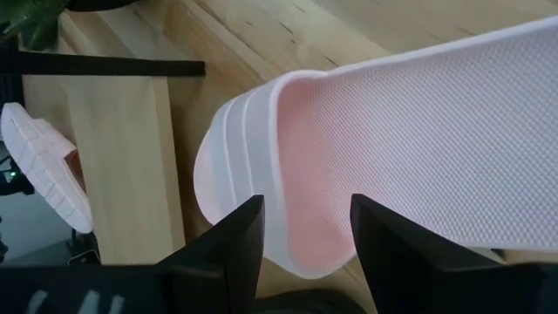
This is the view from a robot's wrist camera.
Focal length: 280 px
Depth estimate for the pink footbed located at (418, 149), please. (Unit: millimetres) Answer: around 139 millimeters
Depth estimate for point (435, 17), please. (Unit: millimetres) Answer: around 127 millimeters
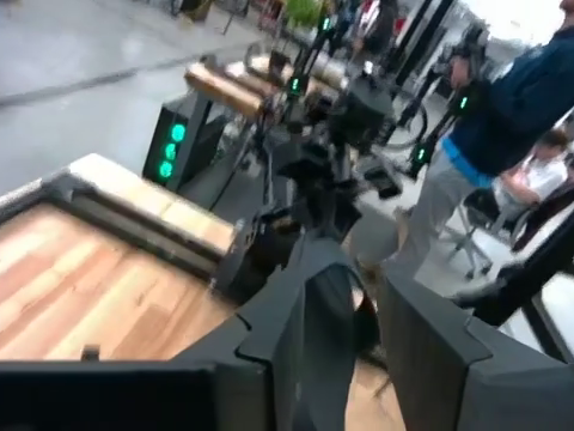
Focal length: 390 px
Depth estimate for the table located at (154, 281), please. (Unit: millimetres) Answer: around 640 millimeters
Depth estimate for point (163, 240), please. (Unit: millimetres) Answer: around 715 millimeters
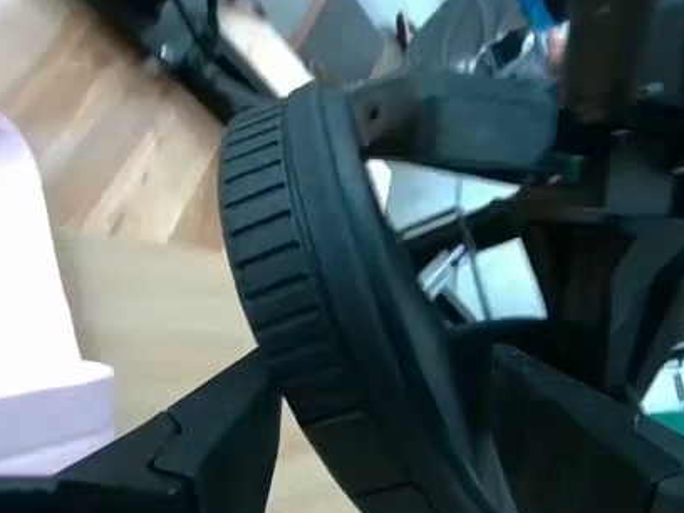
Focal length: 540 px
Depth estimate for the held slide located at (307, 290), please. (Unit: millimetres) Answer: around 92 millimeters
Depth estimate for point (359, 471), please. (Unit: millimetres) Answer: around 99 millimeters
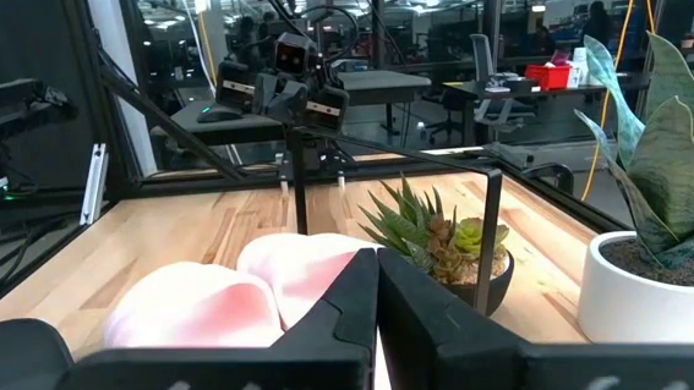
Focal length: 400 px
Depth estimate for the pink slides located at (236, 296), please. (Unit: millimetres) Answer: around 254 millimeters
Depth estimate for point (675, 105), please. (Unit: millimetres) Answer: around 241 millimeters
